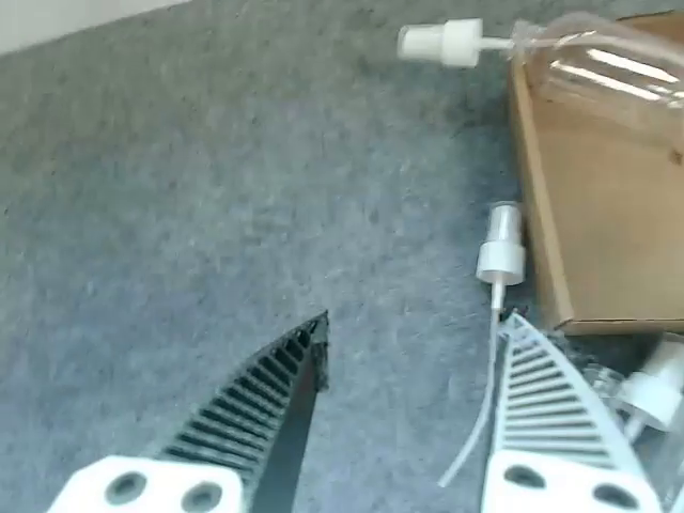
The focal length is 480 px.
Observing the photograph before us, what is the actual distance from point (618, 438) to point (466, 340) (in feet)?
0.57

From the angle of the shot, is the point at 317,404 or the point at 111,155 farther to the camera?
the point at 111,155

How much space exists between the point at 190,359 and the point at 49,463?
101mm

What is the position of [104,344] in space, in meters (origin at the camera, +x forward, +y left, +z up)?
(0.294, 0.144, -0.054)

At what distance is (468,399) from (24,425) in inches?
10.24

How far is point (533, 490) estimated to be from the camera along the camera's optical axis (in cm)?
7.0

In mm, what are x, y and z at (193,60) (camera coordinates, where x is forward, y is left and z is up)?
(343, 104, 138)

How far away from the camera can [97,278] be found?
1.012 feet

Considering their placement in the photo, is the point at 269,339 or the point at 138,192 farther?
the point at 138,192

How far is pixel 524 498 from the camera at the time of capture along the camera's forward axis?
6.9cm

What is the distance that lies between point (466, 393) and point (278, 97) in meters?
0.22

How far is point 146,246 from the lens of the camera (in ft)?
1.01

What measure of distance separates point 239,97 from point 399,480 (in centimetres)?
25.3

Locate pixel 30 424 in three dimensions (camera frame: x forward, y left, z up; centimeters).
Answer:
(28.9, 18.6, -10.1)

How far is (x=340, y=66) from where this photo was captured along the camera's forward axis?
0.32 meters

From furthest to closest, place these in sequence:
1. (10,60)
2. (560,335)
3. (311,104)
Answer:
(10,60) > (311,104) > (560,335)

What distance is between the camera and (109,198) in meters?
0.32

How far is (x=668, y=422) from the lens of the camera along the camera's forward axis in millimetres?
209

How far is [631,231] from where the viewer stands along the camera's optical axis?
25.1cm

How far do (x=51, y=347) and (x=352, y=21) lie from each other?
285 mm

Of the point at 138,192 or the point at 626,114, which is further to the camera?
the point at 138,192

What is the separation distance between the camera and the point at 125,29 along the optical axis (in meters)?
0.36

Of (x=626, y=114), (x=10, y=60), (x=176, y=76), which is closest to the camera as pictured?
(x=626, y=114)
